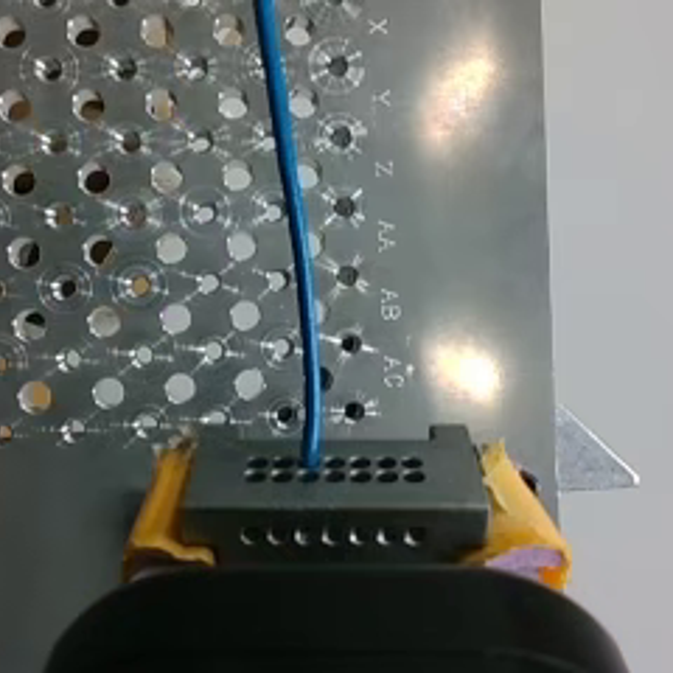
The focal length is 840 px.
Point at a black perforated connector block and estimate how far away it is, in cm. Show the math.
Location: (391, 506)
Opposite edges: (186, 494), (483, 494)
Size in the image = 483 - 186 = 297 px
Real size ≈ 3.9 cm
Depth = focal length × real size / size in the image = 840 × 3.9 / 297 = 11.0 cm
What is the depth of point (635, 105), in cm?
26.9
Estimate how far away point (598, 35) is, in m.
0.26
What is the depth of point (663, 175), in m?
0.27
